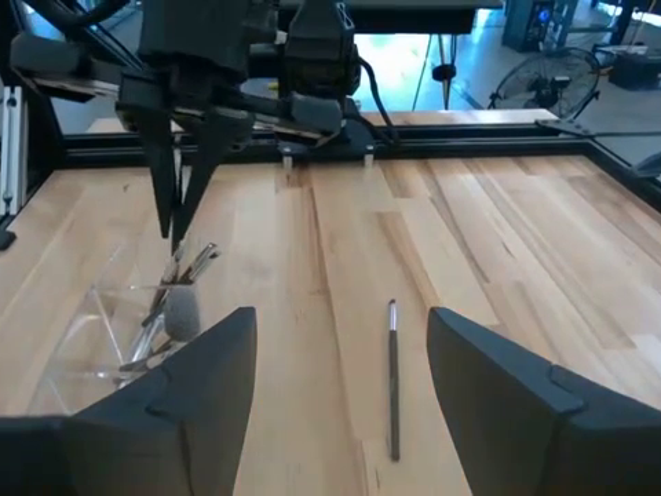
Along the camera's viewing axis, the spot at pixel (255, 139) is 23.7 in out.
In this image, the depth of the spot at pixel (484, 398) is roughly 3.2 in.
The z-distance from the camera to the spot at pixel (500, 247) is 18.0 in.
